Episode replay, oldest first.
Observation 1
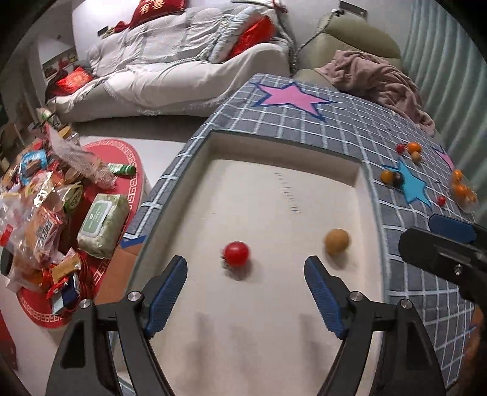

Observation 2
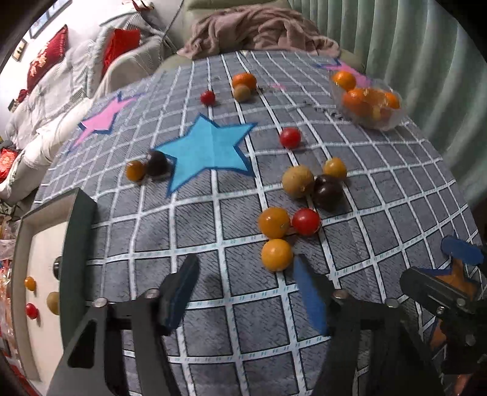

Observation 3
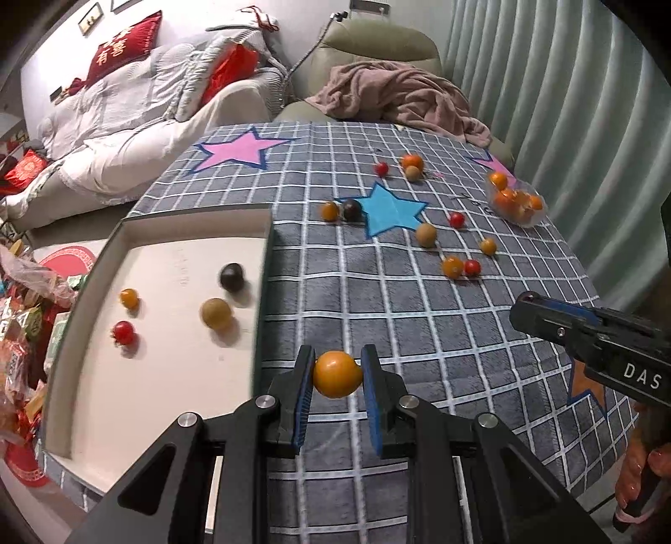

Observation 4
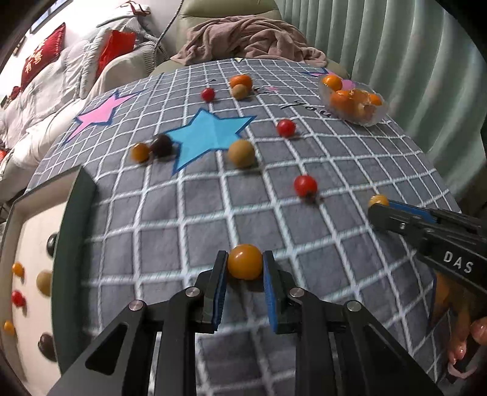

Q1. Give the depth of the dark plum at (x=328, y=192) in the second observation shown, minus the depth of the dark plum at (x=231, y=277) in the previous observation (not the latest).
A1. -0.074 m

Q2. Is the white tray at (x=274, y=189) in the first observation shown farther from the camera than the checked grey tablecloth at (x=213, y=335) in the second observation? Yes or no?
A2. yes

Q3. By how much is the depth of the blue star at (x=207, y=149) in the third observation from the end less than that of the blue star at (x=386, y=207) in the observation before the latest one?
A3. 0.136 m

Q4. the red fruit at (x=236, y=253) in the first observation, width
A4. roughly 0.022 m

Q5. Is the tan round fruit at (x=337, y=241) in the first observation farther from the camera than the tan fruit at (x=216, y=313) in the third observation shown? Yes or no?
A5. no

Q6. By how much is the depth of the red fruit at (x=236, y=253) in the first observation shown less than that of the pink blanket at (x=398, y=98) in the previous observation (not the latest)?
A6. 0.638 m

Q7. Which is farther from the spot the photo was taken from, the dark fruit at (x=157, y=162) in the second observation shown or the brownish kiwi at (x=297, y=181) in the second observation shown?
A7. the dark fruit

